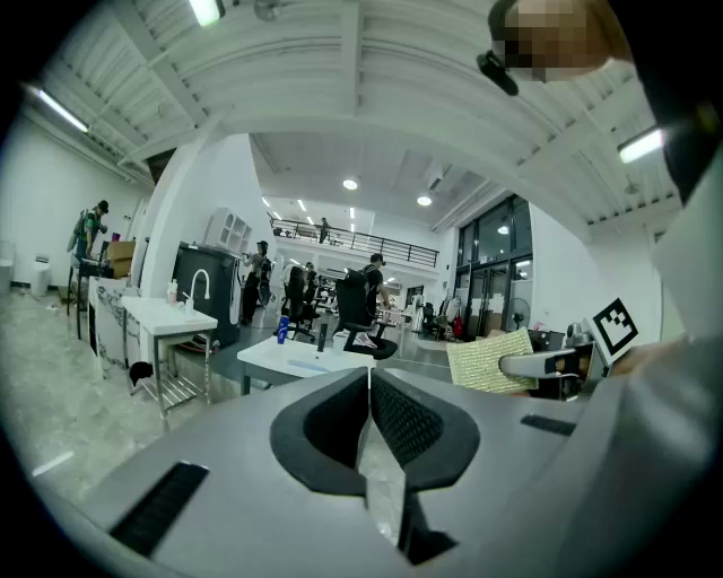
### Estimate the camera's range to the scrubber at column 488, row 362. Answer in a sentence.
From the viewpoint of this photo, the scrubber at column 488, row 362 is 0.22 metres away.

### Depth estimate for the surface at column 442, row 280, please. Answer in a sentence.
The depth of the surface at column 442, row 280 is 6.27 metres.

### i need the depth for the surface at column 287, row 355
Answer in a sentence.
The picture puts the surface at column 287, row 355 at a depth of 0.88 metres.

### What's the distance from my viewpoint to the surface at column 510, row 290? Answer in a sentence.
The range from the camera to the surface at column 510, row 290 is 3.50 metres.

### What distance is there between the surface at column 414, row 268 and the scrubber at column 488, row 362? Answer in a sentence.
A string stretched from the surface at column 414, row 268 to the scrubber at column 488, row 362 would measure 6.70 metres.

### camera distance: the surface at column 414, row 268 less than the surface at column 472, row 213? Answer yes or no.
No

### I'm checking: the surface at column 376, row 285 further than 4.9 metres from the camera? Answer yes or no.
No

